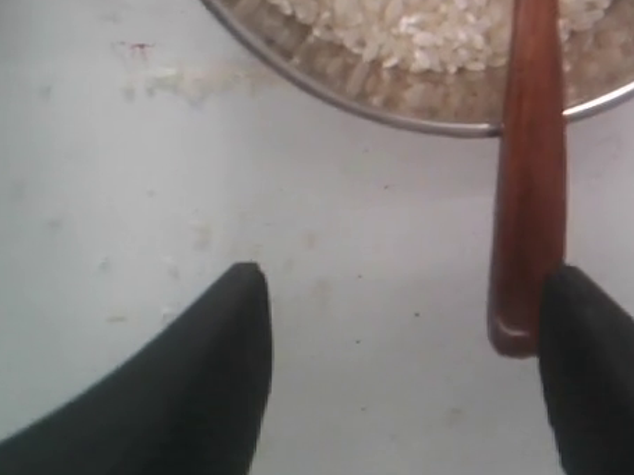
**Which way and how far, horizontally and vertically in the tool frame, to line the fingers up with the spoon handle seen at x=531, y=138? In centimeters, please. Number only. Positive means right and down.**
2.6, -2.8

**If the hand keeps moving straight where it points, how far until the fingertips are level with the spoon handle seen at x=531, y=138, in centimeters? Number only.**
3.0

